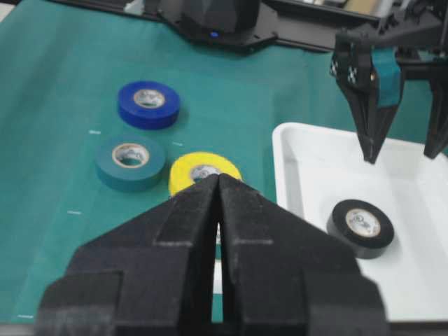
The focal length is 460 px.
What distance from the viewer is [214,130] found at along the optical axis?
56.2 centimetres

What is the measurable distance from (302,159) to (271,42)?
11.09 inches

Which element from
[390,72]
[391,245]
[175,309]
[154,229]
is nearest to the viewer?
[175,309]

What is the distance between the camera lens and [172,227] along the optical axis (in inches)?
3.07

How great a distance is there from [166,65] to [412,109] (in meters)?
0.377

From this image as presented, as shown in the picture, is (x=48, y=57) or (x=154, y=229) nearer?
(x=154, y=229)

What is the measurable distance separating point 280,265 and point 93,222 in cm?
38.3

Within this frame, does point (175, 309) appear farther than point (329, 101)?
No

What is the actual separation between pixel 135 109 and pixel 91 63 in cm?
13.1

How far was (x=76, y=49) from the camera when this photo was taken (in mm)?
620

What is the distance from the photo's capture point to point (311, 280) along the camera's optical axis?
0.060 metres

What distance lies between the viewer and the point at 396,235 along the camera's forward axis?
0.500 meters

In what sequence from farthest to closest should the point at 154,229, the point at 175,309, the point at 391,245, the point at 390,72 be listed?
the point at 391,245
the point at 390,72
the point at 154,229
the point at 175,309

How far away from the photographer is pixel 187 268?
0.064 m

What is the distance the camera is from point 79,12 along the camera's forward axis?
2.262ft

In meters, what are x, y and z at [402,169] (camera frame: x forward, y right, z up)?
(0.565, 0.225, 0.005)

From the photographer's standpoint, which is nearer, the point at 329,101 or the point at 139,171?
the point at 139,171

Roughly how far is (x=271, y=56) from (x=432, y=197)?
33.2 centimetres

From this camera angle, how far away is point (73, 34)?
2.115ft

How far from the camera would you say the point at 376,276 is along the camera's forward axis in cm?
45.5

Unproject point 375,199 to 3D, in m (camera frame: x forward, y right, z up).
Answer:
(0.532, 0.180, -0.030)

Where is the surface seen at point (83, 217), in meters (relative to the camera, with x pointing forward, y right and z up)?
(0.426, -0.129, -0.041)

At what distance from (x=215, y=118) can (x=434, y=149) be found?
0.269 m
